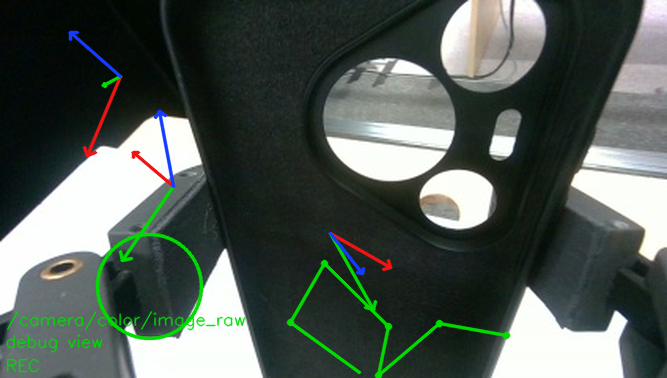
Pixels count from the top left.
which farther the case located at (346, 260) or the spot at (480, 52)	The spot at (480, 52)
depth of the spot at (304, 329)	96 mm
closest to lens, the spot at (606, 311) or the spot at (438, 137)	The spot at (606, 311)
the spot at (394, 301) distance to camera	85 mm
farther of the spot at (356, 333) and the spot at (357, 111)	The spot at (357, 111)
